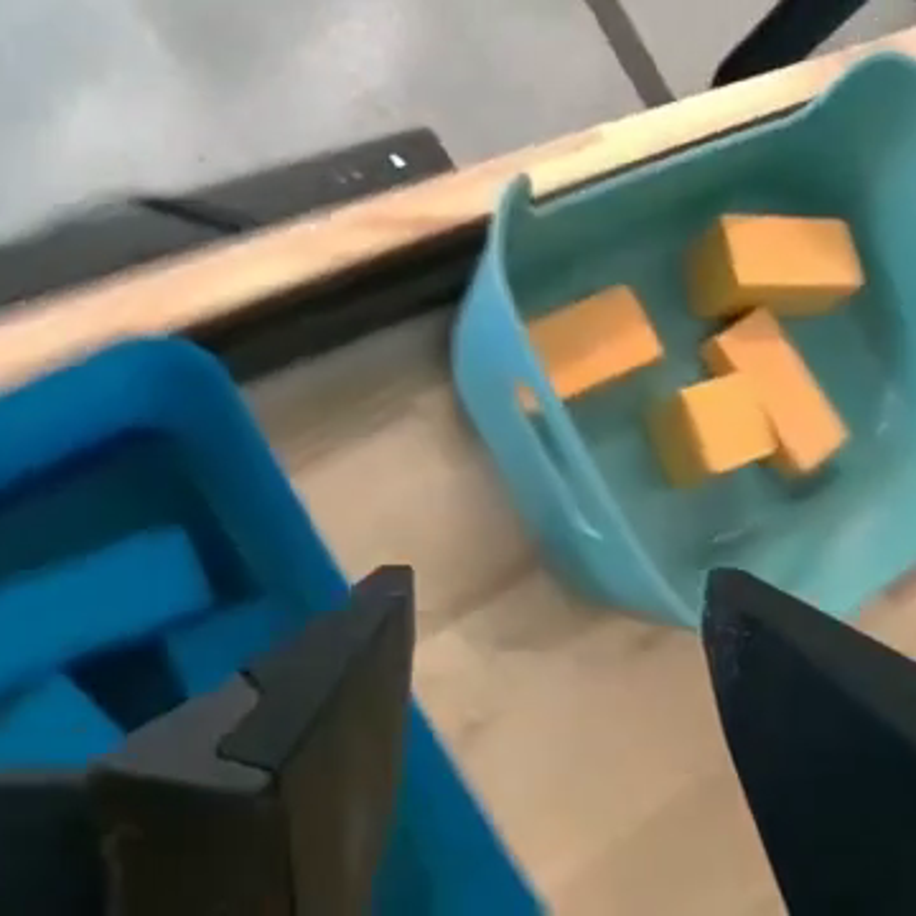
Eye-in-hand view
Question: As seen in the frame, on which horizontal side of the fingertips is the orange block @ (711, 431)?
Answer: right

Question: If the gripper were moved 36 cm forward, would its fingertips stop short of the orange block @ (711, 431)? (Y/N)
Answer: N

